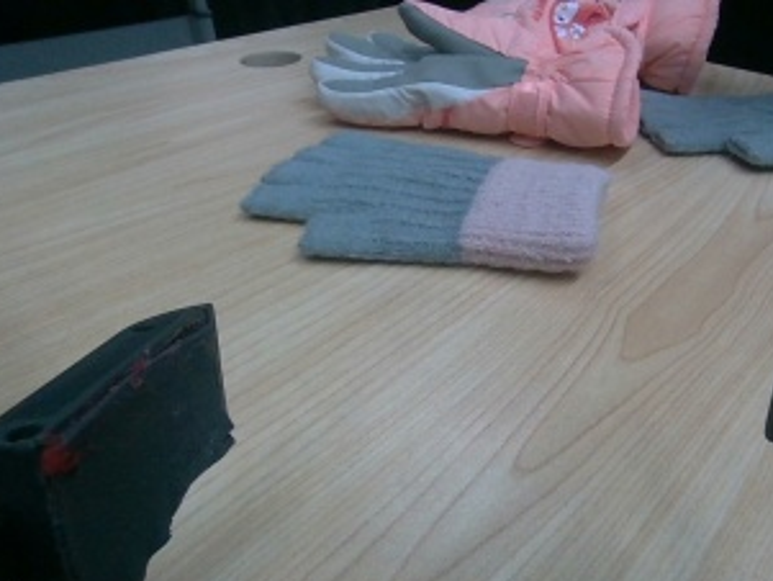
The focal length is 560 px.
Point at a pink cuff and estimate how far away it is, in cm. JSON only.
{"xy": [535, 214], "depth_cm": 22.9}
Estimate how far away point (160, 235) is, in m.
0.241
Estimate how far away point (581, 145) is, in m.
0.305
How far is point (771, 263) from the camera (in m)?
0.230
